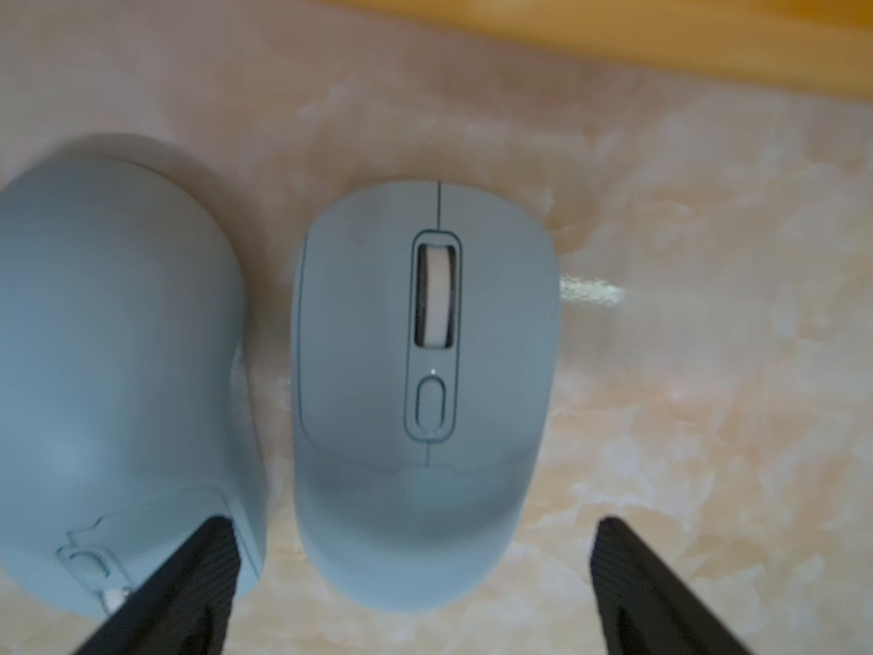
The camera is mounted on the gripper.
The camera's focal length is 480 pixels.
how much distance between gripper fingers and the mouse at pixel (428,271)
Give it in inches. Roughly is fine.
I estimate 2 inches.
